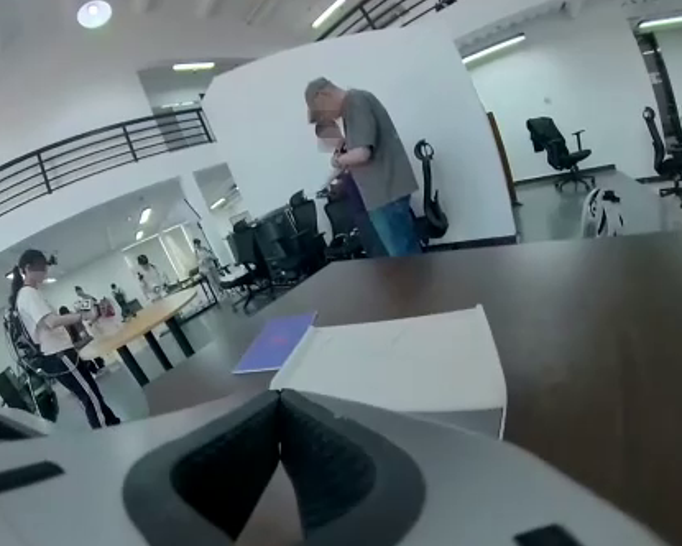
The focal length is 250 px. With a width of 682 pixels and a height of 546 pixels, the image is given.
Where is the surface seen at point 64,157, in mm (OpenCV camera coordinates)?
(-4130, -1873, 2102)

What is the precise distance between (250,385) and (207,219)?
158.41 inches

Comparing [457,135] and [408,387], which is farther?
[457,135]

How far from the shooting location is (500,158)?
209.4 centimetres

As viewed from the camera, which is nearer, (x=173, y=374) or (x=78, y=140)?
(x=173, y=374)

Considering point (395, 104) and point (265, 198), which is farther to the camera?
point (265, 198)

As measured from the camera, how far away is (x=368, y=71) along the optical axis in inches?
85.77

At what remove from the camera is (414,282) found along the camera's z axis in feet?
2.031

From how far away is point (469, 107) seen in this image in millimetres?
1977

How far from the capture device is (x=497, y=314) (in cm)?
40.3

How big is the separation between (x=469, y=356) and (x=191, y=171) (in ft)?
15.497

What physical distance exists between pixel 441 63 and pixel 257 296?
367.1 cm

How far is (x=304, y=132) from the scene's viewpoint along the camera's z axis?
2897mm

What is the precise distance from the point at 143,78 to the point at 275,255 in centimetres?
502.2

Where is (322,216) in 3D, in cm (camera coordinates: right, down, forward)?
(-21.8, -72.8, 313.7)

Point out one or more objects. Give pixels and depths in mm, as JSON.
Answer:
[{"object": "box", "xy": [405, 349], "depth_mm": 289}]

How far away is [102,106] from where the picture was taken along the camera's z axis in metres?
2.519

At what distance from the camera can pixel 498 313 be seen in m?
0.405
